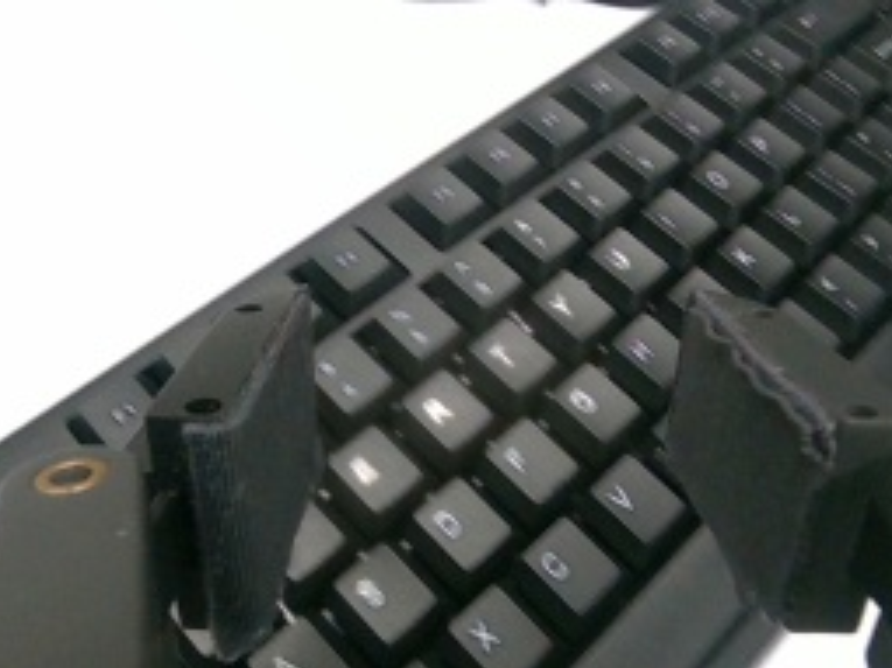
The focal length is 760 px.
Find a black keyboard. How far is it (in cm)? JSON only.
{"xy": [862, 166], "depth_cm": 19.3}
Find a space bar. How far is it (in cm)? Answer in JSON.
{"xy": [638, 666], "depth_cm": 13.2}
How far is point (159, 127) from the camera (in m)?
0.210
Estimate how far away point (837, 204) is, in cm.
18.3
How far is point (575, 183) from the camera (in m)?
0.181
